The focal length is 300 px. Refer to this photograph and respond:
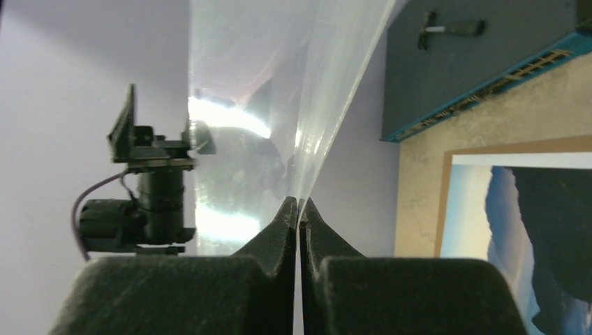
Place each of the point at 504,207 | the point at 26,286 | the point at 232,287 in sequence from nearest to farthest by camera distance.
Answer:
the point at 232,287, the point at 504,207, the point at 26,286

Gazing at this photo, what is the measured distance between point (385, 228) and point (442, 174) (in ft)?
0.825

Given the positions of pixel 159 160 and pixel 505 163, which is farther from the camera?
pixel 505 163

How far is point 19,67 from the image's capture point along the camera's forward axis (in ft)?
2.130

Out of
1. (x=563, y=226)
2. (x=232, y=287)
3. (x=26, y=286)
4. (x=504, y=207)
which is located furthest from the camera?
(x=26, y=286)

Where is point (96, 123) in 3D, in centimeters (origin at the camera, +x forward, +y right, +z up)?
(66.3, -45.3, 10.9)

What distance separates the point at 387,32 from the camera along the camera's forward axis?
742 mm

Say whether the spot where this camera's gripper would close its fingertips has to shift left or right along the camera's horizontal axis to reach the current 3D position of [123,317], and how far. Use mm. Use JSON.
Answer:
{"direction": "left", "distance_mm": 16}

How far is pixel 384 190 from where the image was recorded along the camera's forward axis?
2.448 feet

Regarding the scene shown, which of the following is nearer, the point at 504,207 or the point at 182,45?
the point at 504,207

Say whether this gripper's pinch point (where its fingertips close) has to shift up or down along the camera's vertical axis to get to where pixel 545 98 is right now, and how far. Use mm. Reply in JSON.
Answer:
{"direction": "up", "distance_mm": 102}

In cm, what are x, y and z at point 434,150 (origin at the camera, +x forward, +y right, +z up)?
(56.4, 24.8, 4.2)

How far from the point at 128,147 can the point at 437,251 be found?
48.8 cm

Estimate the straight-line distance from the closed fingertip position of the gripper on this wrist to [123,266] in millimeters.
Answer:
118

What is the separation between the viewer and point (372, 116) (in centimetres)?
76.2

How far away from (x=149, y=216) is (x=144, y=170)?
0.063 m

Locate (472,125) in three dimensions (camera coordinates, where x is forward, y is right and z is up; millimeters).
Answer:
(467, 266, 72)

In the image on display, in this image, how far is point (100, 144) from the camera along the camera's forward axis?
0.660 meters

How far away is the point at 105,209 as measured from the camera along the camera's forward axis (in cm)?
38.7

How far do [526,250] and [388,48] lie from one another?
0.542m

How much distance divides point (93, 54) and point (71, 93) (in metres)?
0.100

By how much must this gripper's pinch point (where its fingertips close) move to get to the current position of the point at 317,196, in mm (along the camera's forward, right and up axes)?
(571, 39, -41)

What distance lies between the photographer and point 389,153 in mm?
757

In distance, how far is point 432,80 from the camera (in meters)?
0.517

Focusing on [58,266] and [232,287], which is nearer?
[232,287]

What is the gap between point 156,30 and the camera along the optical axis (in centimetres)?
70.0

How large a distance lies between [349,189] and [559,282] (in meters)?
0.457
